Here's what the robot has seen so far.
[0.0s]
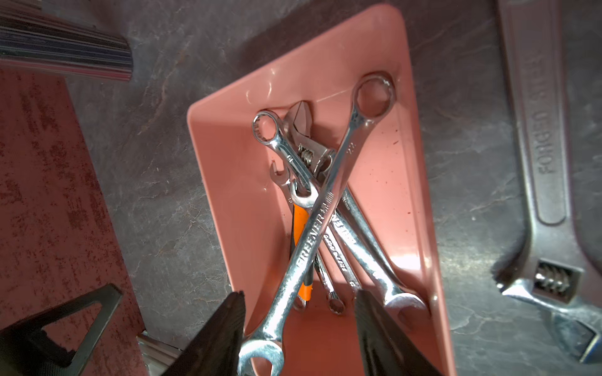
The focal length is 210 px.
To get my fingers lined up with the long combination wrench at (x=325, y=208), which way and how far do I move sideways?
With respect to the gripper tips, the lateral displacement of the long combination wrench at (x=325, y=208) is 0.023 metres right.

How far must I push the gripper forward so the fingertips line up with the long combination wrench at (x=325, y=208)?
For the fingertips to be even with the long combination wrench at (x=325, y=208), the arm must advance 0.089 metres.

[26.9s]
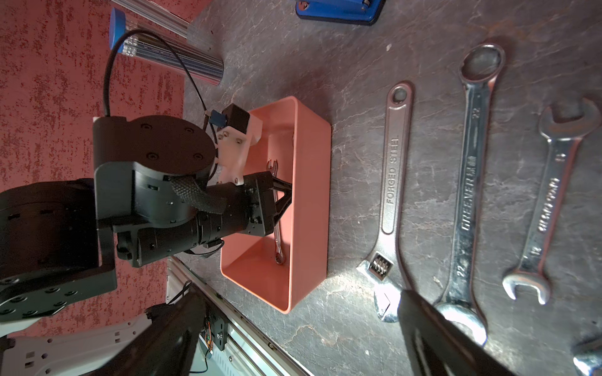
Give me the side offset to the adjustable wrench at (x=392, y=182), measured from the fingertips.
The side-to-side move that centers the gripper on the adjustable wrench at (x=392, y=182) is 0.108 metres right.

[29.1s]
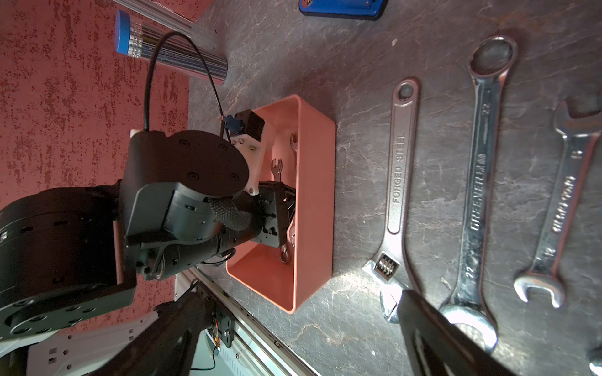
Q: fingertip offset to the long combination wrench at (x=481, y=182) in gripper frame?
The hand-frame displacement from the fingertips to the long combination wrench at (x=481, y=182) is 0.165 metres right, 0.005 metres up and 0.109 metres forward.

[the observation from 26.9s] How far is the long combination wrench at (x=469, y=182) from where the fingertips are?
The long combination wrench at (x=469, y=182) is located 0.199 metres from the end effector's fingertips.

